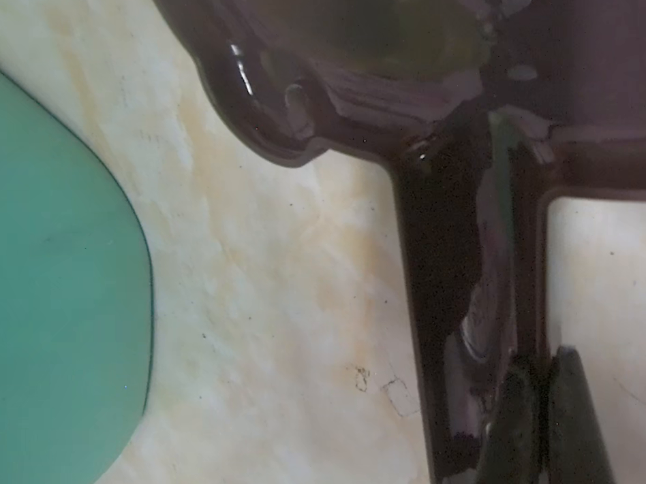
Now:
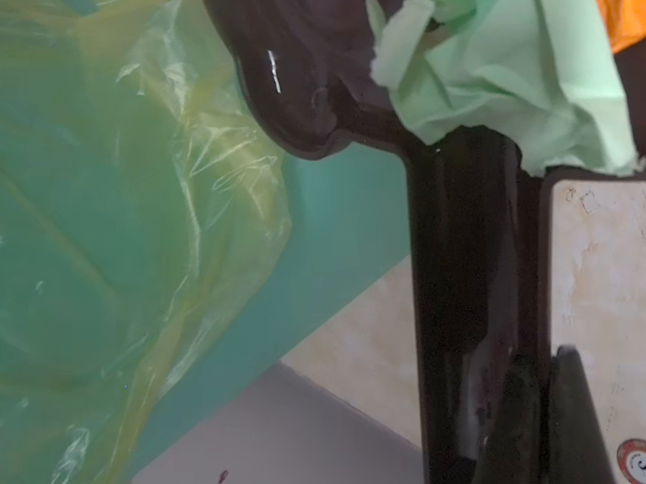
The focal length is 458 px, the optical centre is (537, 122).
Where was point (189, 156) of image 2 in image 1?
out of view
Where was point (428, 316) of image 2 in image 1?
moved
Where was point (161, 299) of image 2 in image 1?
out of view
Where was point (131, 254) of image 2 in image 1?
out of view
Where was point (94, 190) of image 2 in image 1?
out of view
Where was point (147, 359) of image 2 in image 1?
out of view
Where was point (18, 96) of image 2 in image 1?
out of view
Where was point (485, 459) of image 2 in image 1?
on the gripper
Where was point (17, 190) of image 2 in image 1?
out of view
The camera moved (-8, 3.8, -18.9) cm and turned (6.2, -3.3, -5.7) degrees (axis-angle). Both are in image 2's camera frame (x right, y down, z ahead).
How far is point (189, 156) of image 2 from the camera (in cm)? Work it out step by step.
Match in image 1: out of view, so can't triangulate
Depth by eye: about 16.0 cm
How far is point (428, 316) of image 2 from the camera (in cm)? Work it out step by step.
Match in image 1: it moved, so can't triangulate
Depth by eye: about 9.2 cm
